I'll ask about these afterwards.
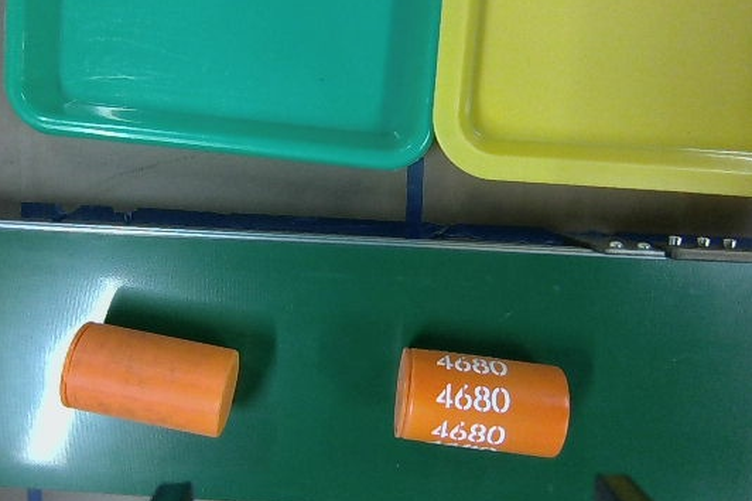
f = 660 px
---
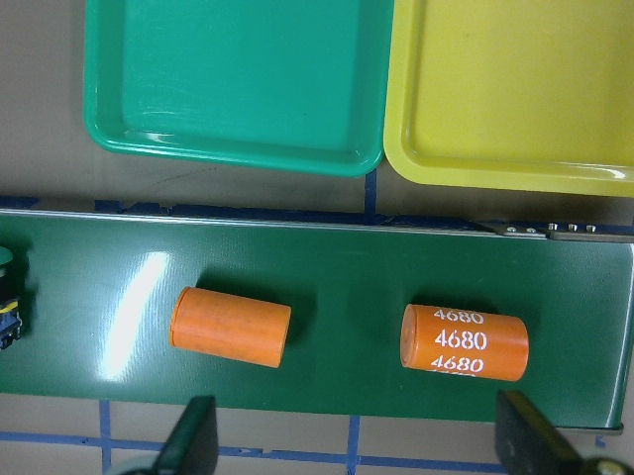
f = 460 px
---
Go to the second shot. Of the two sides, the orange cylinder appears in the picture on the right.
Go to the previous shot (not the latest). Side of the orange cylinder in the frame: left.
